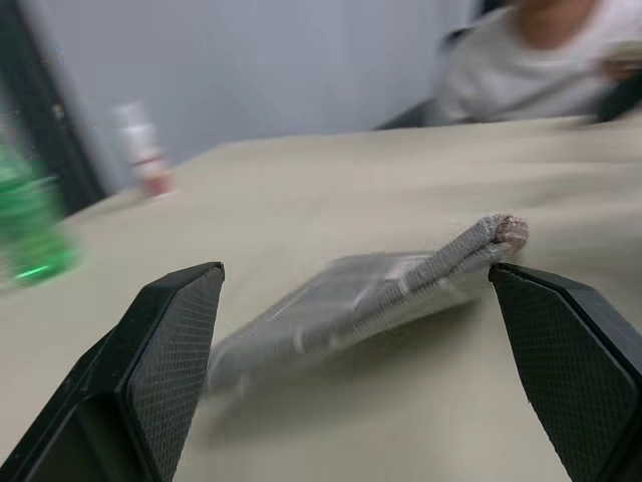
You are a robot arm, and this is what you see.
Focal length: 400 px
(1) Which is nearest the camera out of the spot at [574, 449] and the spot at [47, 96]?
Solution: The spot at [574, 449]
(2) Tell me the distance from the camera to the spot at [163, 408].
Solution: 65mm
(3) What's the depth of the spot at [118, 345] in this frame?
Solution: 63mm
